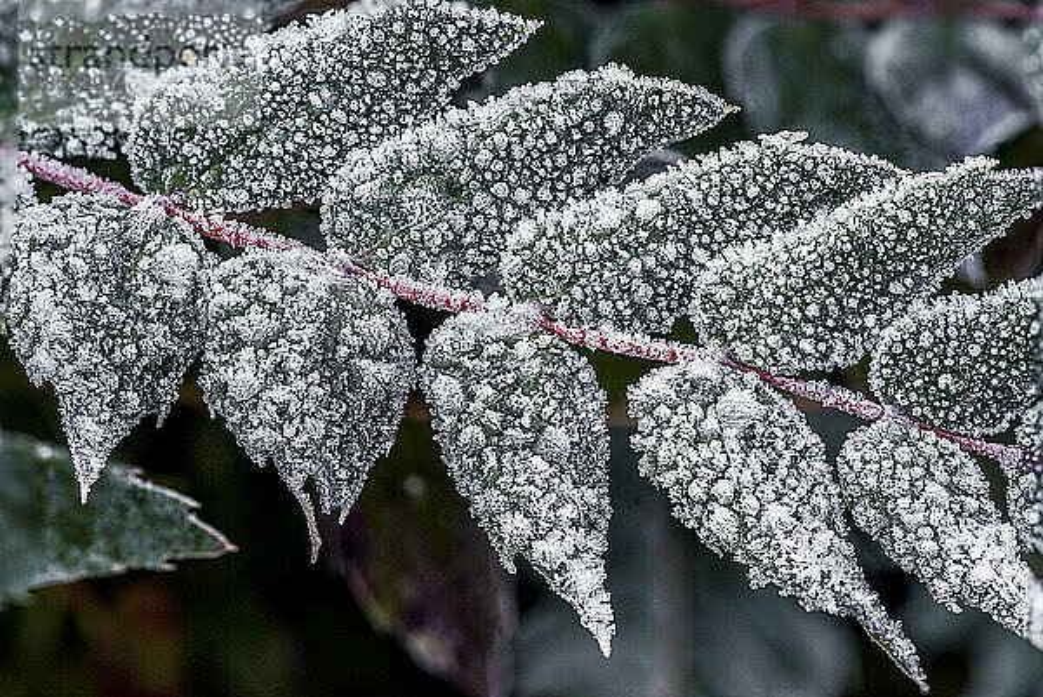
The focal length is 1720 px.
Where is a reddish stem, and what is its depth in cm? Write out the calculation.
Location: (473, 299)
Edge pixels: (0, 146), (1023, 459)
Size in pixels = √((1023 − 0)² + (459 − 146)²) = 1070 px
Real size ≈ 8.5 cm
Distance = focal length × real size / size in pixels = 1720 × 8.5 / 1070 = 13.7 cm
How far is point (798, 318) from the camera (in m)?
0.13
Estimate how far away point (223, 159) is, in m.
0.14
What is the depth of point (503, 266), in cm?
13.6
